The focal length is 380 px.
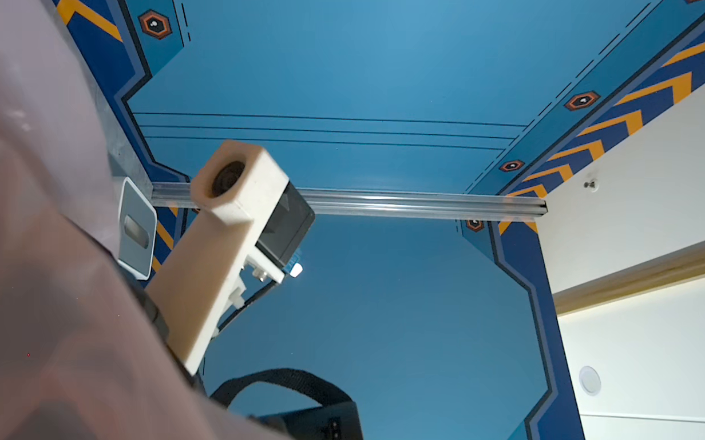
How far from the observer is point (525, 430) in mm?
875

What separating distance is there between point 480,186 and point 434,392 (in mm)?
443

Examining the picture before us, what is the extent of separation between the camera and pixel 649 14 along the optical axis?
588 mm

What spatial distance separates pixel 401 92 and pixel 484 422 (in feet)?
2.10

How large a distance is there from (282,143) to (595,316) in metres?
2.18

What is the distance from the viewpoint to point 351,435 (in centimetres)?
15.9

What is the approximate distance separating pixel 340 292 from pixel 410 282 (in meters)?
0.17

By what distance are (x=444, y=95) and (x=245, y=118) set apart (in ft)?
1.12

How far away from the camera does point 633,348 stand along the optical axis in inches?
84.65

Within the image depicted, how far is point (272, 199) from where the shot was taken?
0.16 m

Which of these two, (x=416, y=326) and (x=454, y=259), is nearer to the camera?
(x=416, y=326)

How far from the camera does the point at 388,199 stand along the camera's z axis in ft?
3.20

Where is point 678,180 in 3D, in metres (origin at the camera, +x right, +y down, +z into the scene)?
(1.338, -0.157, 2.006)

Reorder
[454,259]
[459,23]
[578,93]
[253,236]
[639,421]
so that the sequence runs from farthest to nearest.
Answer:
[639,421] → [454,259] → [578,93] → [459,23] → [253,236]

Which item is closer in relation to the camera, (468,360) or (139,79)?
(139,79)

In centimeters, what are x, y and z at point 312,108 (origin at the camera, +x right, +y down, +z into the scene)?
(-7.5, -18.4, 67.9)

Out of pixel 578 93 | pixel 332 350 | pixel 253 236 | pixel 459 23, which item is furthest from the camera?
pixel 332 350

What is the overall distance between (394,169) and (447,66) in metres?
0.28

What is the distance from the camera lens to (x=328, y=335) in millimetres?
854

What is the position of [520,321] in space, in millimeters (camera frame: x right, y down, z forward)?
(355, 211, 961)

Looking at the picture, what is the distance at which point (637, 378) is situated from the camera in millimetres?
2130

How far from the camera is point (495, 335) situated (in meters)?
0.94

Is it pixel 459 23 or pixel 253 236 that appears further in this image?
pixel 459 23
